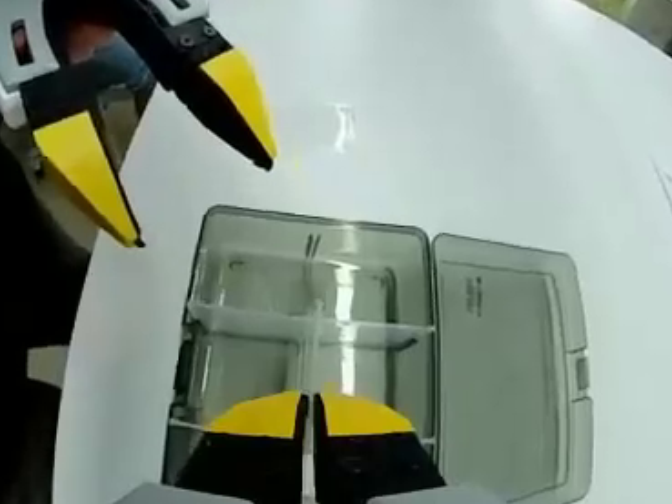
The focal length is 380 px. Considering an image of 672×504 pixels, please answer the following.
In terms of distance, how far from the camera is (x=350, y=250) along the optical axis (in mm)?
220

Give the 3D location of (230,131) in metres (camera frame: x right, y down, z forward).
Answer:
(-0.040, -0.046, 0.138)

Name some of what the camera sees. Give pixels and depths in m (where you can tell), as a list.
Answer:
- white table (501,88): 0.352 m
- clear divider (310,359)

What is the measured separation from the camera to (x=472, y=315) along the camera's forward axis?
0.691ft

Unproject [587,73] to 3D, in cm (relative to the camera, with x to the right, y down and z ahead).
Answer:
(37.1, -24.3, 42.4)

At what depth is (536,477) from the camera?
7.12 inches

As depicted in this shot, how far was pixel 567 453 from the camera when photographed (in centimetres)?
18.6

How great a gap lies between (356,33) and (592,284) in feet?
1.066

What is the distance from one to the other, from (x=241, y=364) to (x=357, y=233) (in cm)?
9.5

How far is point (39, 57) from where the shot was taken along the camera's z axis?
0.090m

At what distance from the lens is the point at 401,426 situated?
94 mm

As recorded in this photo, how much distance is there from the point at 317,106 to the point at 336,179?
72 millimetres

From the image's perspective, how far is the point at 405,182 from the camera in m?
0.273

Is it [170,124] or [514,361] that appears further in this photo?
[170,124]

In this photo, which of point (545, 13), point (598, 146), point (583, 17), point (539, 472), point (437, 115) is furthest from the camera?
point (583, 17)

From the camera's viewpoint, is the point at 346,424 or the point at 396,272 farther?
the point at 396,272

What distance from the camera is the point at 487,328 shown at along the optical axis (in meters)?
0.212

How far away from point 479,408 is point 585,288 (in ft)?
0.480
